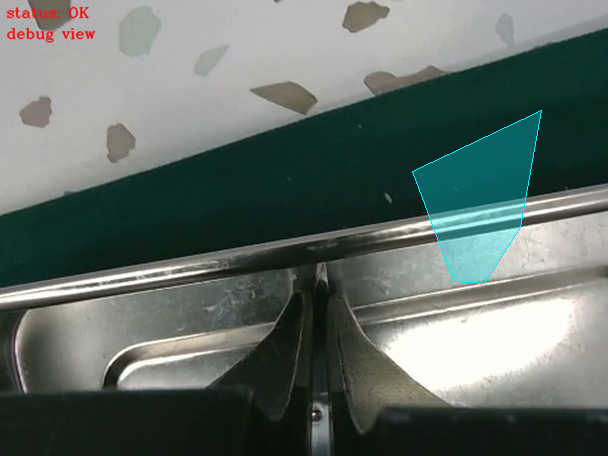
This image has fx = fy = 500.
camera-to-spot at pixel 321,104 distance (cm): 14.6
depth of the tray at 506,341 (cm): 15.6
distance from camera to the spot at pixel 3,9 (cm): 14.4
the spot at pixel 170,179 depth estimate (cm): 14.9
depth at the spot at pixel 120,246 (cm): 15.2
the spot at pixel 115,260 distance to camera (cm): 15.3
